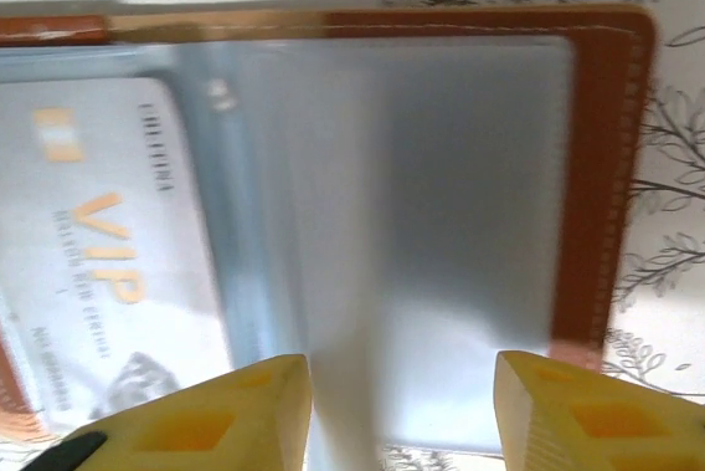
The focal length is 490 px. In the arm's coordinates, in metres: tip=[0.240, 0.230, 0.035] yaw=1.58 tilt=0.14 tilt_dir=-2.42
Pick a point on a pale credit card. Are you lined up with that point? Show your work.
Pale credit card: at (111, 315)
Where the gripper would land: (409, 315)
Offset right in the picture ≈ -0.074 m
Offset up in the picture ≈ -0.003 m
Picture right, in the arm's axes = (cos(yaw), sin(yaw)) = (cos(1.58), sin(1.58)) = (-0.009, 1.000)
Picture up, in the arm's axes = (-sin(yaw), cos(yaw)) = (-1.000, -0.009)
Move = offset right · picture right + offset up · picture up = -0.074 · (-0.009, 1.000) + (-0.003) · (-1.000, -0.009) = (0.004, -0.074) m
New position = tip + move = (0.240, 0.230) + (0.004, -0.074) = (0.244, 0.156) m
Length of the move = √(0.004² + (-0.074)²) = 0.074 m
Lined up (within 0.02 m)? 0.074 ≥ 0.02, so no
